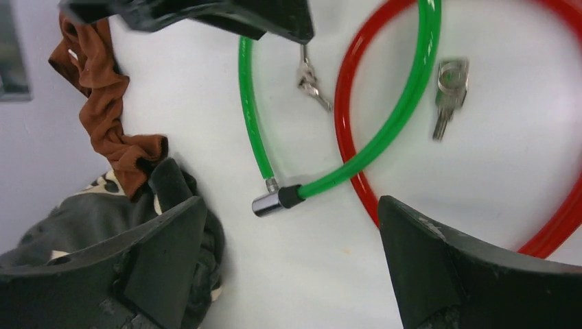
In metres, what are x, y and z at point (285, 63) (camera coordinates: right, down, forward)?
(-0.010, -0.094, 0.272)

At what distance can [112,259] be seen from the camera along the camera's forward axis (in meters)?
0.075

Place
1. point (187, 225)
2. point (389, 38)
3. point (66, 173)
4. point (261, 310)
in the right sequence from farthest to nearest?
point (66, 173) > point (261, 310) > point (389, 38) > point (187, 225)

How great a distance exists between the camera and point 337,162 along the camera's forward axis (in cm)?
26.5

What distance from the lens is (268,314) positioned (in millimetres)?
385

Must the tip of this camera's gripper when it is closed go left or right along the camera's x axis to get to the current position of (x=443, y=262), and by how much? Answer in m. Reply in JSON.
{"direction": "right", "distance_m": 0.044}

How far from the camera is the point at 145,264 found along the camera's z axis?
88mm

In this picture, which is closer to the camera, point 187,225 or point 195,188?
point 187,225

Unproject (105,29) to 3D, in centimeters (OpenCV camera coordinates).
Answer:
(-28.8, -20.6, 44.5)

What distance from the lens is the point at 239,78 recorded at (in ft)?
0.987

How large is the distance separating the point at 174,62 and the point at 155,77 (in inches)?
2.11

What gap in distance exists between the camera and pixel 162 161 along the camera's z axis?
1.306 feet

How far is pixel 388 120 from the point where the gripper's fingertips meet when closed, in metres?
0.103

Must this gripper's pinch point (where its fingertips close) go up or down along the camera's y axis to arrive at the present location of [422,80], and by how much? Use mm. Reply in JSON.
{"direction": "up", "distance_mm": 74}

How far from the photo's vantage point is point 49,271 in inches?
2.39

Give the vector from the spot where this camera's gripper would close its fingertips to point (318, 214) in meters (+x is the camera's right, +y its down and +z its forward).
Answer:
(0.025, 0.030, 0.144)

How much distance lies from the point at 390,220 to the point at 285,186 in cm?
18.9

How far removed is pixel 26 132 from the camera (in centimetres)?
49.7

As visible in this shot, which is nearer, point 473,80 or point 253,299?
point 473,80

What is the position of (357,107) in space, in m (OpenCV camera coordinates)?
(0.050, -0.047, 0.240)

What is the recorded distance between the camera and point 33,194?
19.88 inches

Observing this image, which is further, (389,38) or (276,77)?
(276,77)

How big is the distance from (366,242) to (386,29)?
0.177 metres

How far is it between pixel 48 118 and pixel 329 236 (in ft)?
1.784

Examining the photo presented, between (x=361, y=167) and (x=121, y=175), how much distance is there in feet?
1.346

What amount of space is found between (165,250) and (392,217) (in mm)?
89

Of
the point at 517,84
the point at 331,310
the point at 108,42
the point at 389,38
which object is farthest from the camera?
the point at 108,42
